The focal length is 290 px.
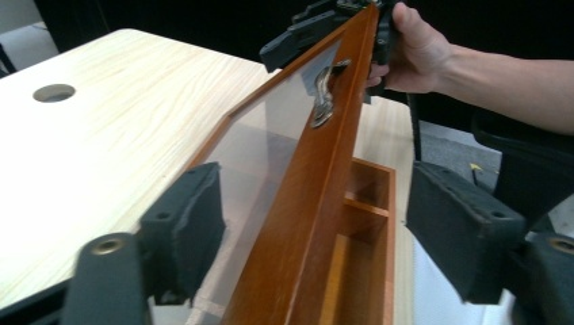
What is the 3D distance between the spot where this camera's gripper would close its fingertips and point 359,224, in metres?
0.202

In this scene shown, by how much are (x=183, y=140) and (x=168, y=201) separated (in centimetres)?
33.4

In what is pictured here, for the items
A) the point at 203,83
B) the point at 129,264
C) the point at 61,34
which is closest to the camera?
the point at 129,264

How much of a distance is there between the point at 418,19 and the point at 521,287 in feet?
0.900

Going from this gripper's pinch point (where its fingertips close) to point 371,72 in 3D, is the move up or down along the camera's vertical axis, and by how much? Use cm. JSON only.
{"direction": "up", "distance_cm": 10.2}

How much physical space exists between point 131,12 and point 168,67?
1132mm

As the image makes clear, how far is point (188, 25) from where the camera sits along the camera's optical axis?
4.411ft

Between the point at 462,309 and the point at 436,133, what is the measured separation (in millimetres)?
1672

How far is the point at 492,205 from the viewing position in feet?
0.237

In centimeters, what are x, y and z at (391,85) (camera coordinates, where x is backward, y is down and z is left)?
(-35.6, -9.3, -12.7)

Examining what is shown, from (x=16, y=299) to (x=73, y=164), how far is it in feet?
0.499

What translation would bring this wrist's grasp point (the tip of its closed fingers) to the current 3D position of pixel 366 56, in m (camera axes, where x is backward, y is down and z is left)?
(-0.055, -0.069, -0.036)

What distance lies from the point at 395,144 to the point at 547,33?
1.000 m

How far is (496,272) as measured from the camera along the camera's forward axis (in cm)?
7.0

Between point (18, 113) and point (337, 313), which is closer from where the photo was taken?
point (337, 313)

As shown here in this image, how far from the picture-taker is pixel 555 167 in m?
0.365

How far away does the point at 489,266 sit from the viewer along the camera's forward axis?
0.069 m

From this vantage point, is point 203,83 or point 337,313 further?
point 203,83

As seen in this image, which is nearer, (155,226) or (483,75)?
(155,226)

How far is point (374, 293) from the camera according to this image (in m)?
0.253

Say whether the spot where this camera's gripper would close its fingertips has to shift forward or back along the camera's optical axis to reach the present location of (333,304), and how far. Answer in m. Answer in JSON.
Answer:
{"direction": "forward", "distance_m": 0.148}

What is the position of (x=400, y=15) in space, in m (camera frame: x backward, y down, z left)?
(-0.262, -0.132, -0.101)

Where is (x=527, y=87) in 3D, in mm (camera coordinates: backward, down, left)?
(-326, -85, -269)

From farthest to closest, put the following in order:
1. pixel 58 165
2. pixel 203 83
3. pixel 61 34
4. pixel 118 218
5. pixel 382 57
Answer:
pixel 61 34 > pixel 203 83 > pixel 58 165 > pixel 118 218 > pixel 382 57

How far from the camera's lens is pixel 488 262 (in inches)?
2.71

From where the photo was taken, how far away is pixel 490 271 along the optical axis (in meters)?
0.070

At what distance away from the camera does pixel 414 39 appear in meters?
0.285
